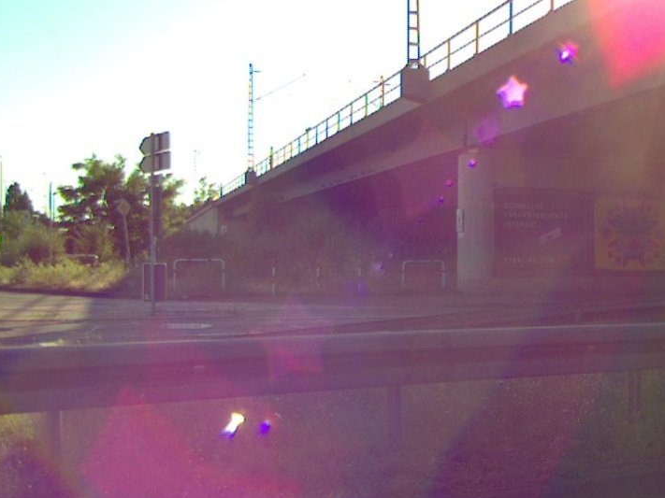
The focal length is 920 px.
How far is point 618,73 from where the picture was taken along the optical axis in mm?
21782

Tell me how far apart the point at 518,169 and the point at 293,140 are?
81.8 ft

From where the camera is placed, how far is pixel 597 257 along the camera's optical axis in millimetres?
31857

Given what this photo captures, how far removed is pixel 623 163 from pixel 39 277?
2014cm

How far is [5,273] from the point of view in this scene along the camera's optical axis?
31496 mm

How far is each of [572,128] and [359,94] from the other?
38.1 feet

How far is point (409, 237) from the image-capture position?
7571cm

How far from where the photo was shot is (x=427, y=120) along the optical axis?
36.3m

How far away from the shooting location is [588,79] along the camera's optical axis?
23.4 metres

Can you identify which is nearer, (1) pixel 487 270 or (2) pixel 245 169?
(1) pixel 487 270

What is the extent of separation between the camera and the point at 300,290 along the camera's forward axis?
27904mm

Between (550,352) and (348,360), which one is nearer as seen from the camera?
(348,360)

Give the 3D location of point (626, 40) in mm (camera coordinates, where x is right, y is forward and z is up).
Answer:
(7050, 21498, 4796)

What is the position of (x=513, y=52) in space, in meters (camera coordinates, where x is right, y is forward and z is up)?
(5.02, 24.94, 5.19)

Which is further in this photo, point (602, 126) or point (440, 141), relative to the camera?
point (440, 141)

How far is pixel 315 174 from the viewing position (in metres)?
58.3

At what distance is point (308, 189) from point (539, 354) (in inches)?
2339

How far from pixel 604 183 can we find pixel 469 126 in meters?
5.08

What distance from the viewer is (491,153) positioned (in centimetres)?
3030

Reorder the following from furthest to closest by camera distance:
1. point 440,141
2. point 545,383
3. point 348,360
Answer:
point 440,141
point 545,383
point 348,360

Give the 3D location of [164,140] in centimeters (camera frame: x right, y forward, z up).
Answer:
(-331, 1863, 209)

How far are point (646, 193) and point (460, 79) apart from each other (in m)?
8.74

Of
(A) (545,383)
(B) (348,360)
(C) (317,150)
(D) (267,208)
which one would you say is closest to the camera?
(B) (348,360)
